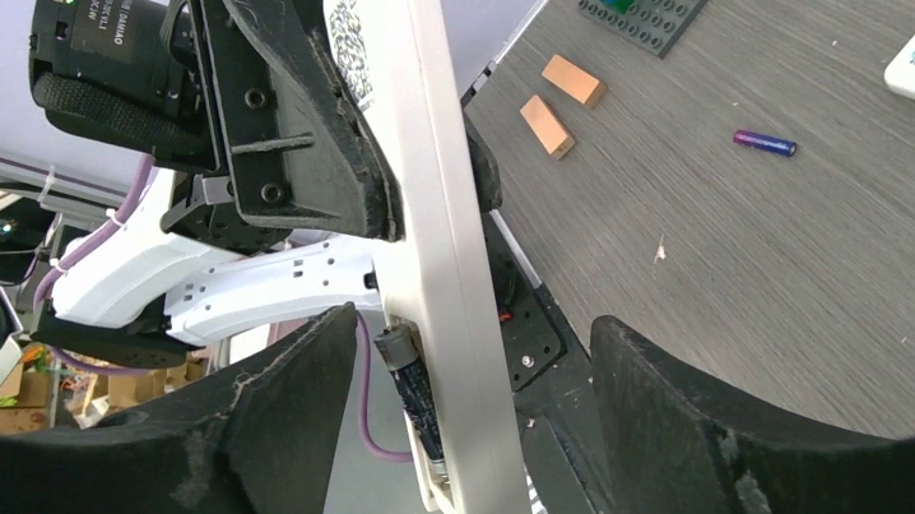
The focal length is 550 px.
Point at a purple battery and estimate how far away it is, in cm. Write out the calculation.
Location: (765, 143)
Edge pixels: (733, 136), (796, 150)
Size in pixels = √((796 - 733)² + (150 - 136)²) = 65 px
Physical size ≈ 4.5 cm
Depth = focal length × physical size / size in pixels = 550 × 4.5 / 65 = 38.1 cm
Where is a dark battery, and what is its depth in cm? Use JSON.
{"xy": [413, 392], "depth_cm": 14.2}
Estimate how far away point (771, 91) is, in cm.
40.6
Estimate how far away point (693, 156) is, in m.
0.437
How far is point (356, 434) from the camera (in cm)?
64.6
